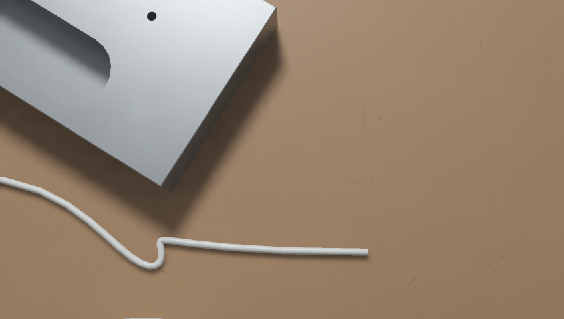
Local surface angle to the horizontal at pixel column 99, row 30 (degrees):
0
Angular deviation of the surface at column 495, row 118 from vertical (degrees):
90
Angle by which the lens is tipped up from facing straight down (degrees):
9
